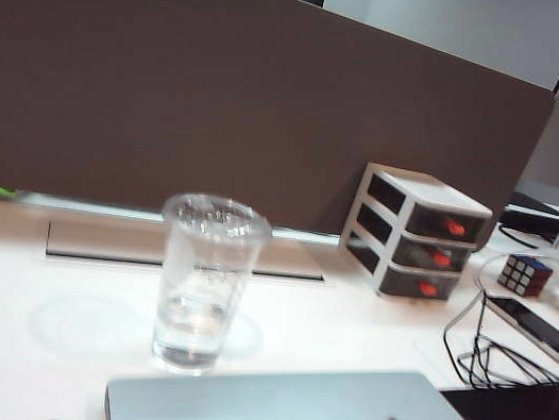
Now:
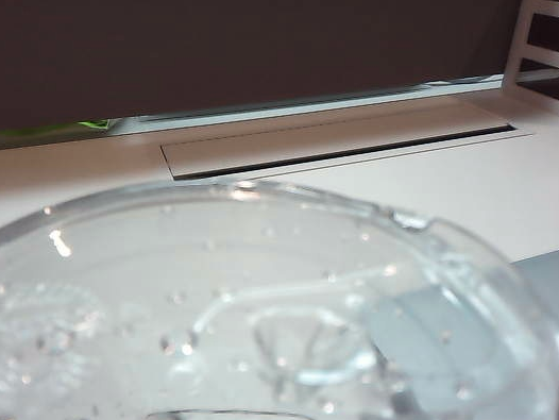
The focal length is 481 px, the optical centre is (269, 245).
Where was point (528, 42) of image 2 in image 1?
[357, 219]
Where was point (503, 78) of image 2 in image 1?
[339, 239]
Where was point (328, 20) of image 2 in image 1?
[210, 166]
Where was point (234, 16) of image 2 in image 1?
[137, 145]
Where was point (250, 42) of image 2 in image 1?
[146, 165]
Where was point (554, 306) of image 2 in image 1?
[233, 405]
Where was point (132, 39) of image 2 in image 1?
[52, 140]
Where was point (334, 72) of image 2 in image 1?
hidden
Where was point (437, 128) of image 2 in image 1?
[270, 264]
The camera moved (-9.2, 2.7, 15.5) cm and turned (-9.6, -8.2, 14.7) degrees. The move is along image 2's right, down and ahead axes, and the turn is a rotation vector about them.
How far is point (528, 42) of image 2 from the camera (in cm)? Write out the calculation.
In image 1: (357, 219)
Lens distortion: small
Without the rotation = (357, 219) rotated by (9.6, 8.2, -14.7) degrees = (413, 103)
Disparity in x = 413 − 528 = -115 px
Pixels from centre = 413 − 269 = 144 px
Depth = (focal length × move right − pixels from centre × move ahead) / disparity = (481 × (-9.2) − 144 × 15.5) / (-115) = (-4425.2 − 2232) / (-115) = -6657.2 / (-115) = 57.9 cm
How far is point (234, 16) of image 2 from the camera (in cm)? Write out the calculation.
In image 1: (137, 145)
Lens distortion: small
Without the rotation = (137, 145) rotated by (9.6, 8.2, -14.7) degrees = (173, 92)
Disparity in y = 92 − 16 = 76 px
Pixels from centre = 92 − 245 = -153 px
Depth = (focal length × move down − pixels from centre × move ahead) / disparity = (481 × 2.7 − (-153) × 15.5) / 76 = (1298.7 − (-2371.5)) / 76 = 3670.2 / 76 = 48.3 cm
